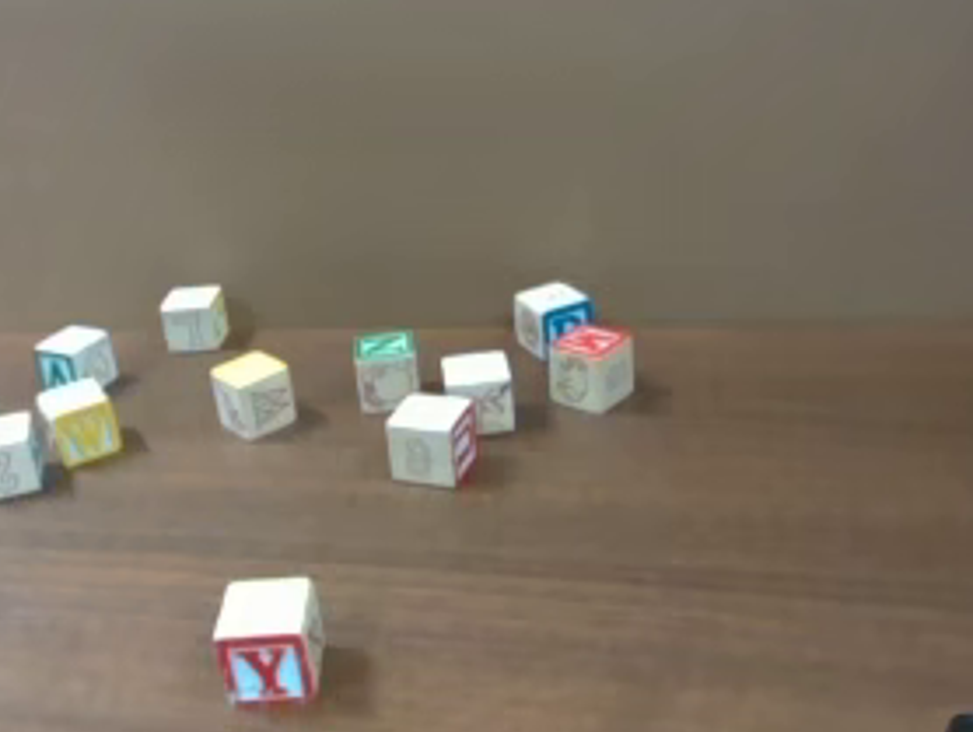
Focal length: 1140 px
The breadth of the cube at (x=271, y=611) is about 3.6 cm.
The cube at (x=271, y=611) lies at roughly 38.4 cm from the camera.
